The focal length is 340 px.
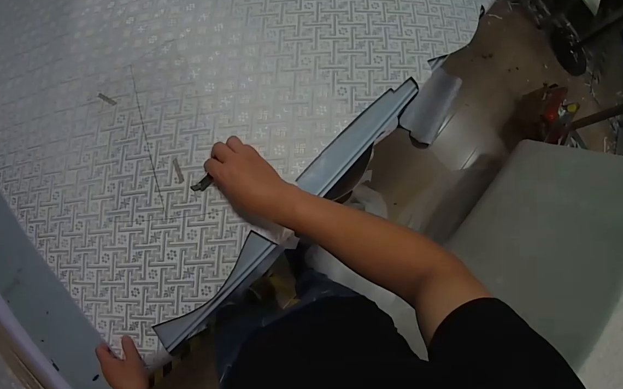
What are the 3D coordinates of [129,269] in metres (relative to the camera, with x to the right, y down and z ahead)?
(-0.322, 0.135, 0.526)

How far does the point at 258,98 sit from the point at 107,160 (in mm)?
303

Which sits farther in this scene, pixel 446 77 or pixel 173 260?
pixel 446 77

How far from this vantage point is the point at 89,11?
1.817ft

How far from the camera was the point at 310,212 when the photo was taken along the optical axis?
17.72 inches

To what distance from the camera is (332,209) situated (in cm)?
44.7

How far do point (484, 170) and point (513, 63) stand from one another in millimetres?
723

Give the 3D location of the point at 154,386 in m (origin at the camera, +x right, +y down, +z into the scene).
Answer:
(-0.762, 0.981, 1.364)

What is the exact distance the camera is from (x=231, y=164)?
0.482 meters

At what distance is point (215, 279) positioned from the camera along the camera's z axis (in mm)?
537

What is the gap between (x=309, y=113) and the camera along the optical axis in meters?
0.572

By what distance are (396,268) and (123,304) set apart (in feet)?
1.556

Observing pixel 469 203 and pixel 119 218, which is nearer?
pixel 119 218

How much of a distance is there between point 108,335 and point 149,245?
202 mm

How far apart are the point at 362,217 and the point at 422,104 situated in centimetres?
129.3

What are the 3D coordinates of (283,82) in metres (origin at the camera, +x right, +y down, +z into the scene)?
(-0.045, -0.198, 0.574)

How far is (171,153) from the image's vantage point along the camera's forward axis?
1.796 ft

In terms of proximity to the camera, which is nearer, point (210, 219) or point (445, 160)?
point (210, 219)

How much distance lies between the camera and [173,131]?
55.0 centimetres

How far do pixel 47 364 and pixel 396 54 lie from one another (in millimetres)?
987

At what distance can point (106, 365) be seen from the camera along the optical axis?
1.461 feet
